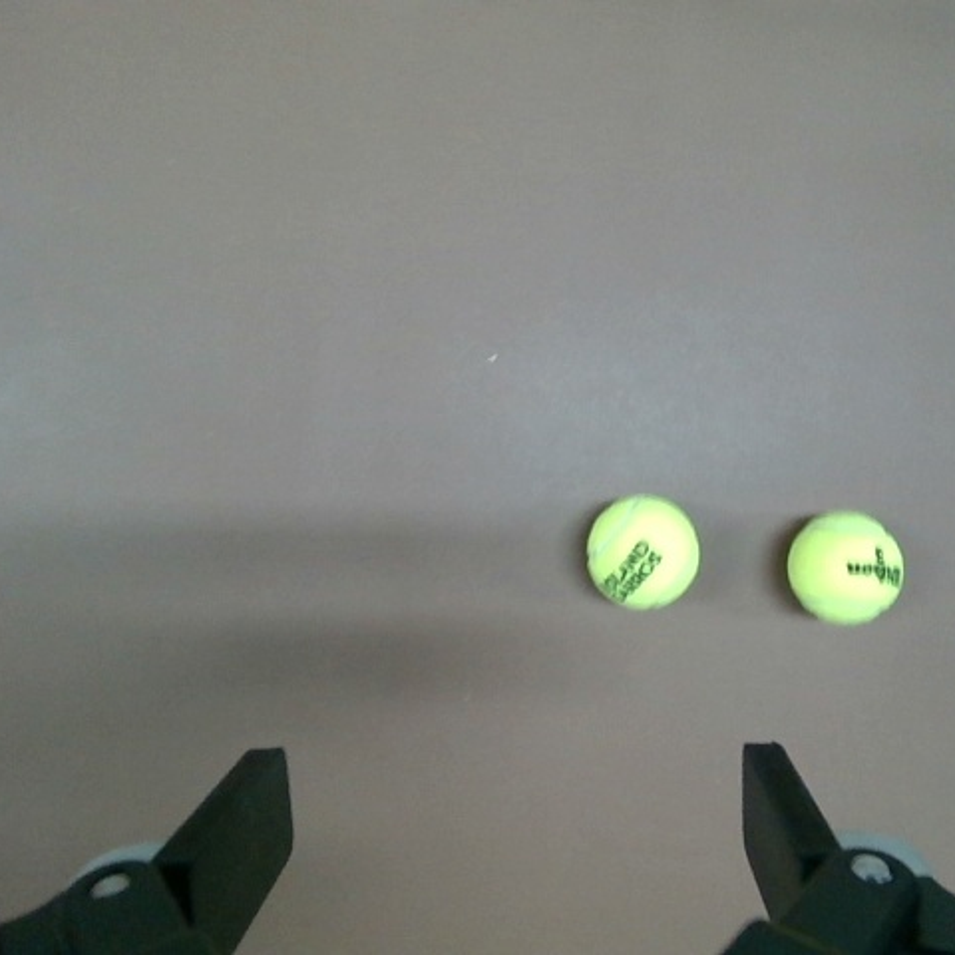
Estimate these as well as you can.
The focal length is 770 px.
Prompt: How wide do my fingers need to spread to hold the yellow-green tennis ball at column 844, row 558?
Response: roughly 6.6 cm

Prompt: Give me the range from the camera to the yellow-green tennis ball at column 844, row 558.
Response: Close to 45.6 cm.

